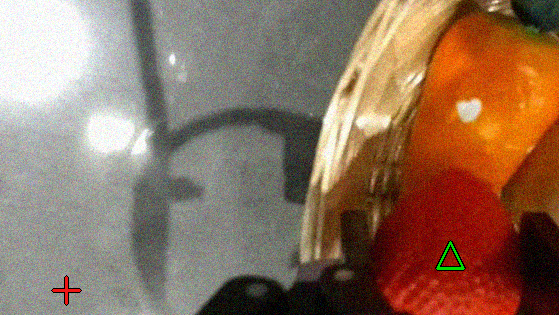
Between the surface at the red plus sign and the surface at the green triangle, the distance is 14.6cm.
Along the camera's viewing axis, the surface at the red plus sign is 21.8cm out.
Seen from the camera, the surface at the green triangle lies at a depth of 14.0cm.
